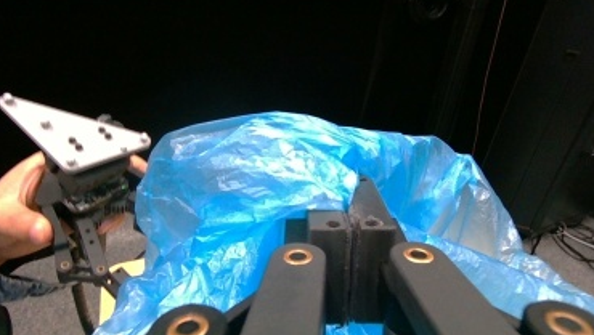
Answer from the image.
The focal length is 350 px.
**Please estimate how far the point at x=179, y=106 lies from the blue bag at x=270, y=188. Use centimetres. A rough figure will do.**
About 119 cm.

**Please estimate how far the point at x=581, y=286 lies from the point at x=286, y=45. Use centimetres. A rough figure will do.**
About 157 cm.

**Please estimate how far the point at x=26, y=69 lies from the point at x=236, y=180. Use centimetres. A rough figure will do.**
About 121 cm.

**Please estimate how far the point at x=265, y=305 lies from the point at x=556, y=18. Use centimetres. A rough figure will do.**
About 165 cm.

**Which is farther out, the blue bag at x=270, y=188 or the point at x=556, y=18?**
The point at x=556, y=18.

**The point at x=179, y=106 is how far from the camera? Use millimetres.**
About 1222 mm.

